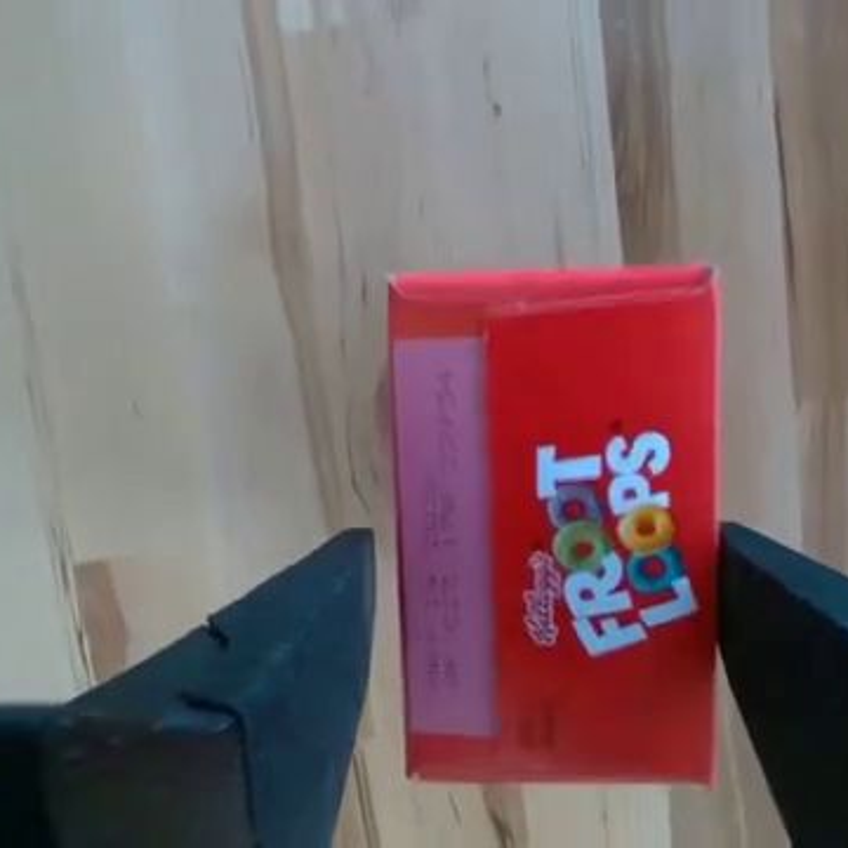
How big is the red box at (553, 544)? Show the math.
True size ≈ 6.9 cm
Opposite edges: (553, 272), (553, 783)
Size in pixels = 783 − 272 = 511 px
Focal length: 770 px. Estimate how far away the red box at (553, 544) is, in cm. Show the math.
Distance from the camera = focal length × true size / size in pixels = 770 × 6.9 / 511 = 10.4 cm
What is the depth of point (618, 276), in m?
0.10
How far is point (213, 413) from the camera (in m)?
0.23
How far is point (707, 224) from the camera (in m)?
0.21
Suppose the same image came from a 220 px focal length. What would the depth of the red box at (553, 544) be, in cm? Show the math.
Distance from the camera = focal length × true size / size in pixels = 220 × 6.9 / 511 = 3.0 cm
